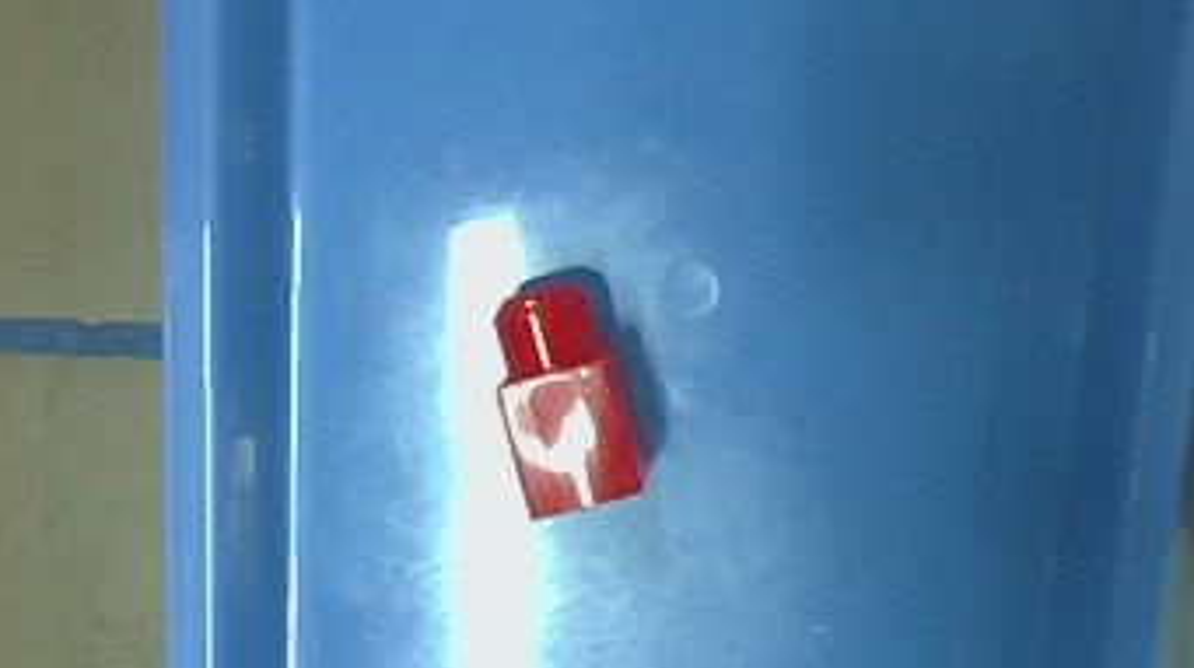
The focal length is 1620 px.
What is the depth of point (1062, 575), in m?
0.45
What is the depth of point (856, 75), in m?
0.42
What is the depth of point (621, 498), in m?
0.42
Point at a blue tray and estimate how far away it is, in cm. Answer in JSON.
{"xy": [824, 47], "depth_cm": 42.4}
